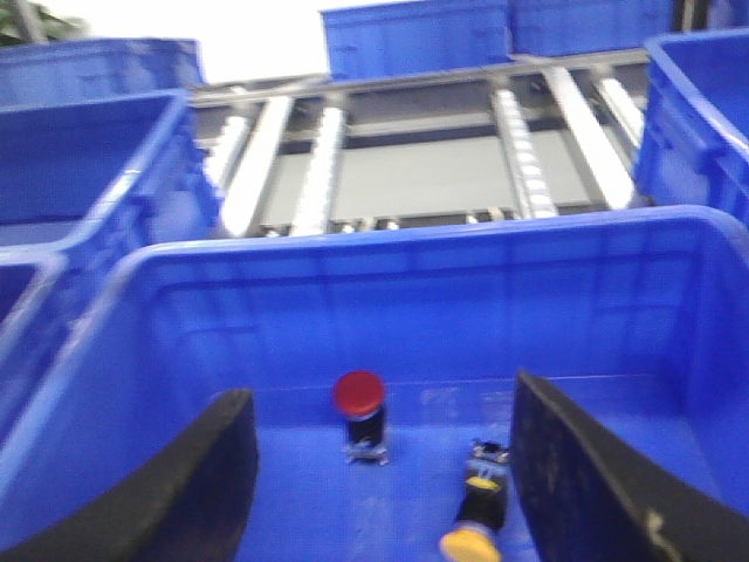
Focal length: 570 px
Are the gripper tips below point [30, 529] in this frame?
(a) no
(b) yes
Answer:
(a)
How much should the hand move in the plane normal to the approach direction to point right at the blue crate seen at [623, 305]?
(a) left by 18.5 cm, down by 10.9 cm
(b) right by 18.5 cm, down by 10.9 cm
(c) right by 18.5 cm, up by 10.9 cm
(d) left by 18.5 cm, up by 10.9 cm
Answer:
(b)
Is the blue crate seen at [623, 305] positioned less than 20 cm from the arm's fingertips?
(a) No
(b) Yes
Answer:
(a)
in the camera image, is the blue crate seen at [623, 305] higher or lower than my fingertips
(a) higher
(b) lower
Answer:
(a)
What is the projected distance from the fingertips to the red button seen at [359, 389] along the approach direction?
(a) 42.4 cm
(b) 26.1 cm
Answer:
(b)
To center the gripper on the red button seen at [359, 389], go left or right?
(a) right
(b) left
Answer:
(b)
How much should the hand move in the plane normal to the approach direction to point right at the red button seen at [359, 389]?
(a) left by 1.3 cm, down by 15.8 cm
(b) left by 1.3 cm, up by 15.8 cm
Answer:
(a)
